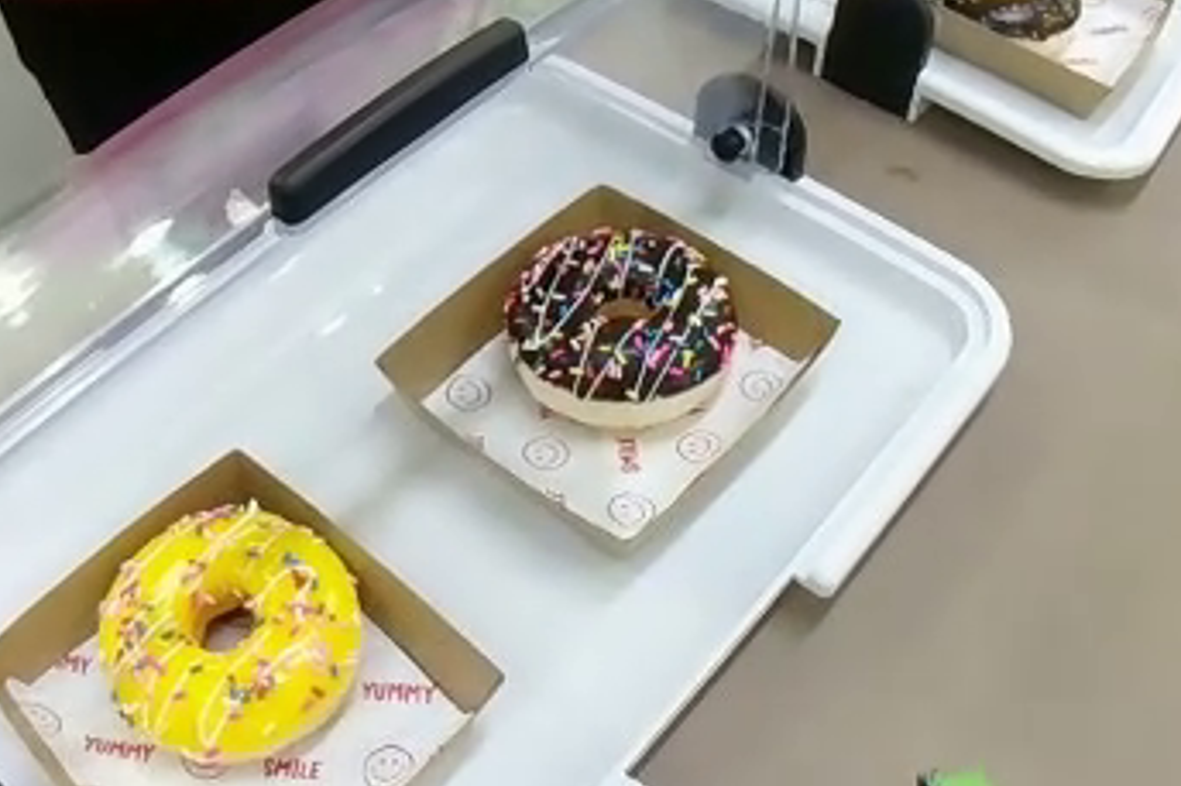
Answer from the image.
Measuring each object's horizontal distance from the right edge of the image, which is closer, the yellow donut located at <214, 705> or the sprinkled donut located at <619, 310>?
The sprinkled donut.
After rotating the image 360 degrees, is the sprinkled donut located at <619, 310> on the right or left of the yellow donut located at <214, 705>?
Right.
